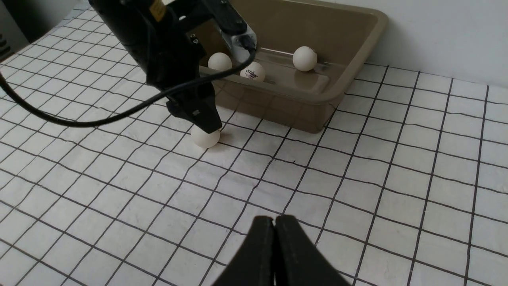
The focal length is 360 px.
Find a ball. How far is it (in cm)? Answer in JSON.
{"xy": [304, 56], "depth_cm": 59.5}
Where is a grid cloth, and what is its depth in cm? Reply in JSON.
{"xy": [131, 205], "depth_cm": 46.9}
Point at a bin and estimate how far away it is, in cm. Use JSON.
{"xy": [295, 99], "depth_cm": 44.1}
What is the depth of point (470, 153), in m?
0.46
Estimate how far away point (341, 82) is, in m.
0.45
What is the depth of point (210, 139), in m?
0.51
